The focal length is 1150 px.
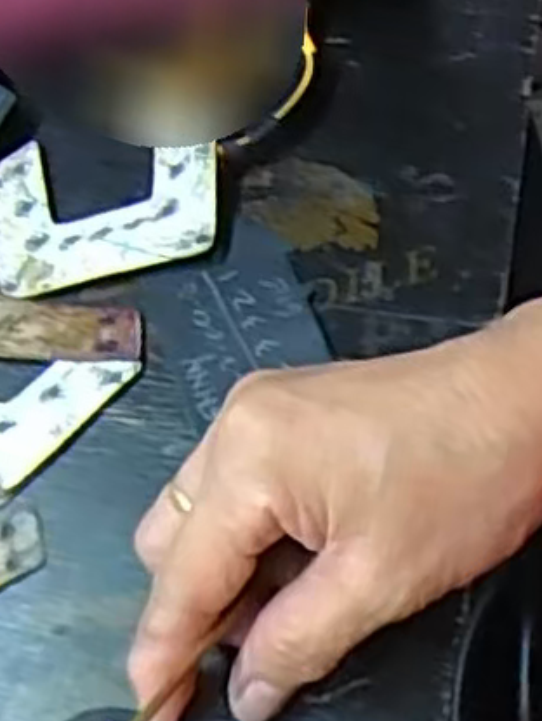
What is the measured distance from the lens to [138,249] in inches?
15.88

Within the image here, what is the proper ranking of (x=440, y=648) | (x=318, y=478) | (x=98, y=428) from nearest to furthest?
1. (x=318, y=478)
2. (x=440, y=648)
3. (x=98, y=428)

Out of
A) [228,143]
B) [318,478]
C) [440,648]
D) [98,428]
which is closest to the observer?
[318,478]

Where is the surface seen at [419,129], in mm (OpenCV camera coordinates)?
(57, -88, 433)

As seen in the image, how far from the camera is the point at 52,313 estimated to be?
0.40m

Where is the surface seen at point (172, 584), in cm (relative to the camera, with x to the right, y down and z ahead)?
(-2.4, 5.5, 29.5)

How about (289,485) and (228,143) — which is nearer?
(289,485)

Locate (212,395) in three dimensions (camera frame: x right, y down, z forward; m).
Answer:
(-0.019, 0.011, 0.375)

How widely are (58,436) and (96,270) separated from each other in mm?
64

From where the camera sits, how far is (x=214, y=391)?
0.38 meters

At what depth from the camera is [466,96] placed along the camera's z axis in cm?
43.8

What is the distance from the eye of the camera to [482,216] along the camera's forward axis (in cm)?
40.5

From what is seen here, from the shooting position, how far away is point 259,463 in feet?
0.91

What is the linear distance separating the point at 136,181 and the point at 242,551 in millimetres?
186

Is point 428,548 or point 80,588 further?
point 80,588

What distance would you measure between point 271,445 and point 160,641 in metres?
0.06

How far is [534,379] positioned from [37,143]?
23.7 cm

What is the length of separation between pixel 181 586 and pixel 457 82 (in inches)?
9.52

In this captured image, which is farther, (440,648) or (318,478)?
(440,648)

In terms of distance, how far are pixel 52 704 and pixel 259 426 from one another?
107 mm

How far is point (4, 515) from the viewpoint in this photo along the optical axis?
36.0 cm

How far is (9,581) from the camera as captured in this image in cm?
34.9

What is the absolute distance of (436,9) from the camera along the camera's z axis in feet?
1.54
